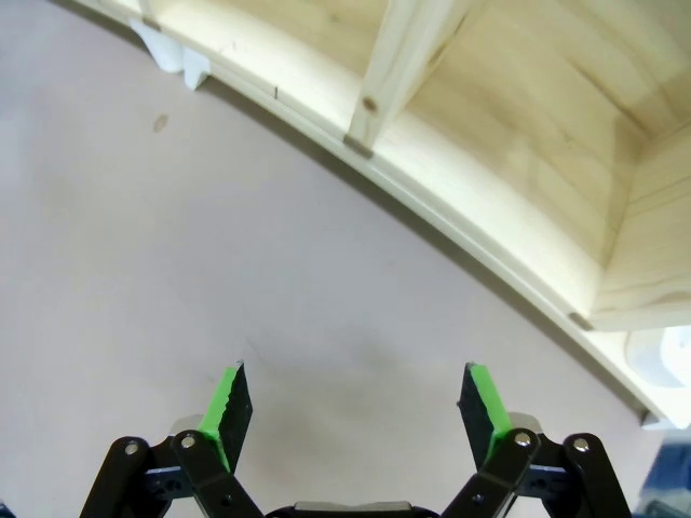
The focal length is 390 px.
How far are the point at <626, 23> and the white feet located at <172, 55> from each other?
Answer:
Approx. 35.8 centimetres.
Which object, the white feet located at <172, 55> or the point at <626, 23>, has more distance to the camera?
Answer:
The white feet located at <172, 55>.
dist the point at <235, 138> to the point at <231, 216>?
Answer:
Approx. 6.4 centimetres.
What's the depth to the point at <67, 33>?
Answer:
Approx. 27.9 centimetres.
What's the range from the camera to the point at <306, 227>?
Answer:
Approx. 28.2 centimetres.
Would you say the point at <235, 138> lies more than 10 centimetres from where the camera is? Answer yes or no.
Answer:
Yes.
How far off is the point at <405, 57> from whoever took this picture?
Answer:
Approx. 14.9 centimetres.
